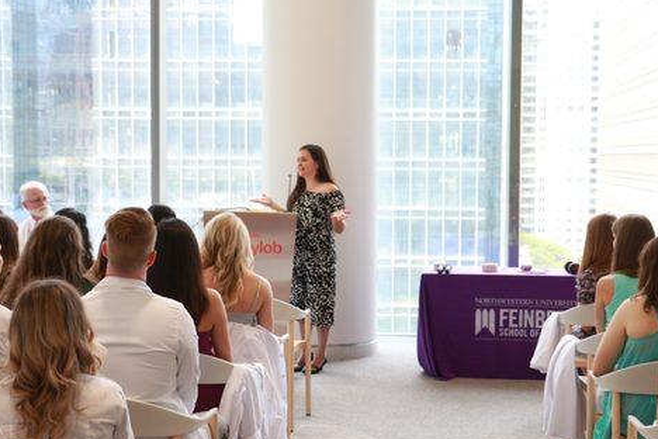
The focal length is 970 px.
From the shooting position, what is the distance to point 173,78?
868 centimetres

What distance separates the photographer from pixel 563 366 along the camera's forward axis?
4.78m

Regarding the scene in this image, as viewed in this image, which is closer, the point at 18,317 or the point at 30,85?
the point at 18,317

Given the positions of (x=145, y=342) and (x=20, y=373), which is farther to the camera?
(x=145, y=342)

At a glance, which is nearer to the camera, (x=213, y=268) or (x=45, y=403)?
(x=45, y=403)

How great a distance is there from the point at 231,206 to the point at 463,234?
2088 millimetres

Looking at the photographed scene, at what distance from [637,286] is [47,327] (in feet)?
9.52

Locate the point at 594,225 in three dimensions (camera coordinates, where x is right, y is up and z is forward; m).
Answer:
(1.46, -0.03, 5.30)

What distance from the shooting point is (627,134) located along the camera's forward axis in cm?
839

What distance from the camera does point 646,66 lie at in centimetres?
834

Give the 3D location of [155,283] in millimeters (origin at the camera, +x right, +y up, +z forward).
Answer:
(-703, -259, 3927)

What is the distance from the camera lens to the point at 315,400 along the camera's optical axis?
6.53 m

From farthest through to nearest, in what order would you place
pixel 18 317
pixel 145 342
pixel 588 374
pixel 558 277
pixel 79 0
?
pixel 79 0, pixel 558 277, pixel 588 374, pixel 145 342, pixel 18 317

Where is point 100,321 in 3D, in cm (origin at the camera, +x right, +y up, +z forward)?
(-78, -35, 332)

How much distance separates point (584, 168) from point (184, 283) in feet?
17.8

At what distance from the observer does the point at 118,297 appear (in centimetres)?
332

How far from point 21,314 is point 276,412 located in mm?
2473

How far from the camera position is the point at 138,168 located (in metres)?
8.76

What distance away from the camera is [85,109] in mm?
8719

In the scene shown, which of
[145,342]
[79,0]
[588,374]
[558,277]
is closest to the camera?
[145,342]

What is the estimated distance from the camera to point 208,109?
868 cm

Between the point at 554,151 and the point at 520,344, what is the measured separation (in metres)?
2.13

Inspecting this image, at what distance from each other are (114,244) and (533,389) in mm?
4300
